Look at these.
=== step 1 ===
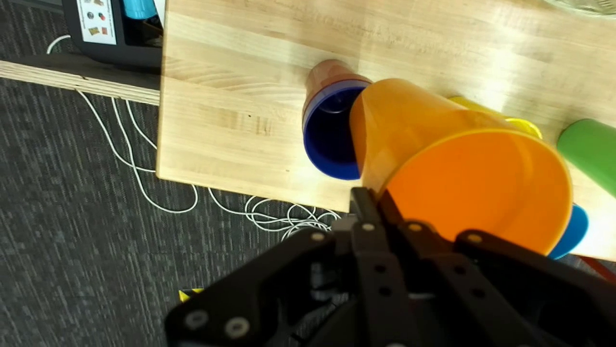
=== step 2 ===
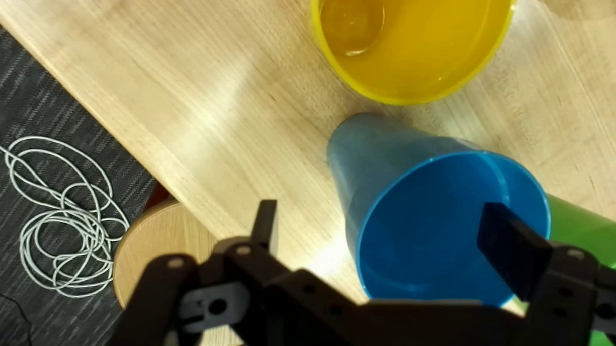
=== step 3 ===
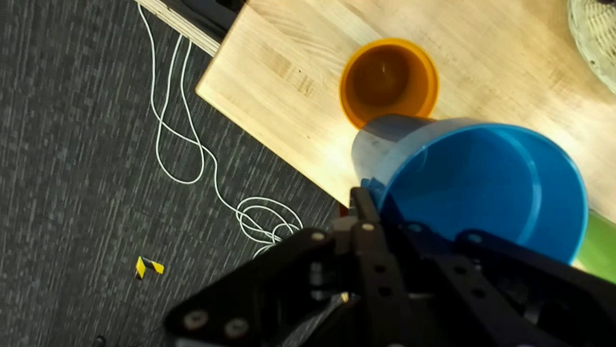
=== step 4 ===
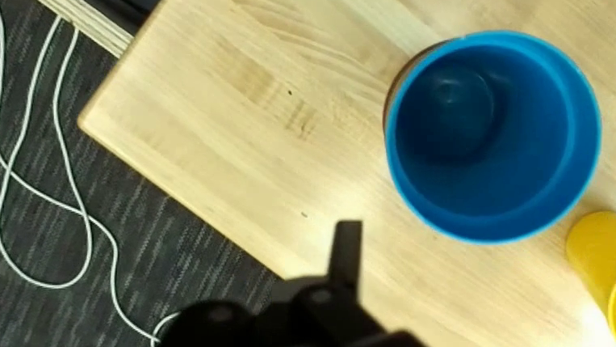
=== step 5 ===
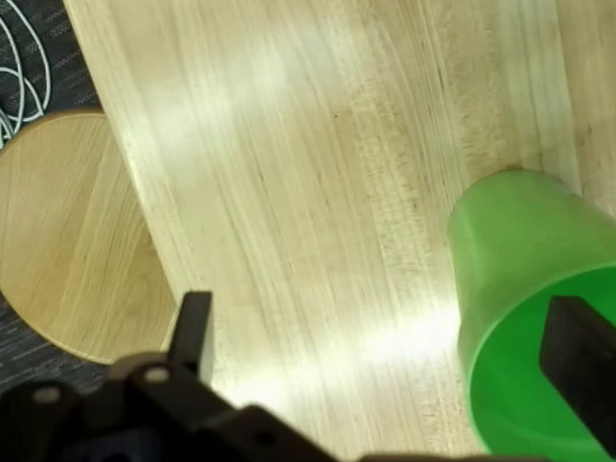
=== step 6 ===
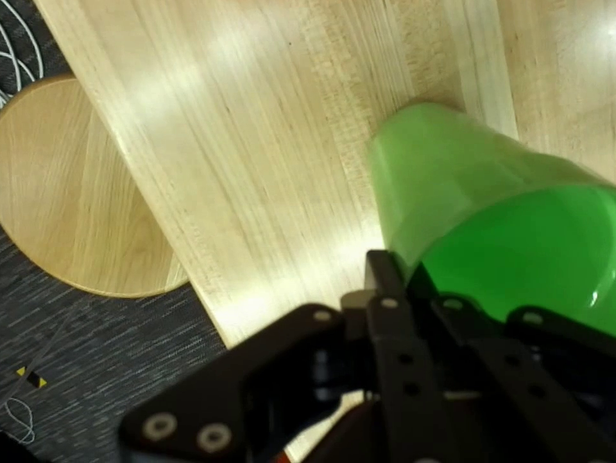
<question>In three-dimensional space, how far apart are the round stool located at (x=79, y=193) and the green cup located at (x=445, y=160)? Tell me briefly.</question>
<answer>Looks like 0.600 m.</answer>
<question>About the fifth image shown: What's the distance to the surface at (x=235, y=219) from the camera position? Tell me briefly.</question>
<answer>0.349 m.</answer>
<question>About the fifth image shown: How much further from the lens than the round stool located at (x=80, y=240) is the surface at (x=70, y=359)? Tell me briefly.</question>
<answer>It's 0.877 m farther away.</answer>
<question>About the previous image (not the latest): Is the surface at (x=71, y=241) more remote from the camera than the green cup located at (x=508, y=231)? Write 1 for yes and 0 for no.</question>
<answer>1</answer>
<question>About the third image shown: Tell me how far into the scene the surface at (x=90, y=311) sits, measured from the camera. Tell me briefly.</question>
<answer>2.120 m or so.</answer>
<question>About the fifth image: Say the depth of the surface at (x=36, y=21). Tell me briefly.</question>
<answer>1.296 m from the camera.</answer>
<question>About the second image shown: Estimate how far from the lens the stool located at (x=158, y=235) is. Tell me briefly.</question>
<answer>I'd estimate 0.647 m.</answer>
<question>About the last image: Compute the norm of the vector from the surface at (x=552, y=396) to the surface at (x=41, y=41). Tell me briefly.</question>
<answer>~1.414 m</answer>
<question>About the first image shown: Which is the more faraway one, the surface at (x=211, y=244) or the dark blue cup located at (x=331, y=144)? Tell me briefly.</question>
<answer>The surface at (x=211, y=244) is further.</answer>
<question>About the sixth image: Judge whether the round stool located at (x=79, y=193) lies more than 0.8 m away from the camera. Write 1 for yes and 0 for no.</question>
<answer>0</answer>
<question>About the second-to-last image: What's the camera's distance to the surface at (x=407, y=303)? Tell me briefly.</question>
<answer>I'd say 0.356 m.</answer>
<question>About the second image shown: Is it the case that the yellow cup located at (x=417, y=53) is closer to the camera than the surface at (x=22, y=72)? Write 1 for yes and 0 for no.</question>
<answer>1</answer>
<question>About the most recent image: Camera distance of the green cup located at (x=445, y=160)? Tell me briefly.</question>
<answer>It's roughly 0.175 m from the lens.</answer>
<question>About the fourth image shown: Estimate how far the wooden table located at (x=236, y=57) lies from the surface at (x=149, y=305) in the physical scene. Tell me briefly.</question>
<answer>Close to 1.261 m.</answer>
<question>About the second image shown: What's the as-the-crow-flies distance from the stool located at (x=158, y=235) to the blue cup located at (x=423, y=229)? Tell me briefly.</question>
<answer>Estimated: 0.554 m.</answer>
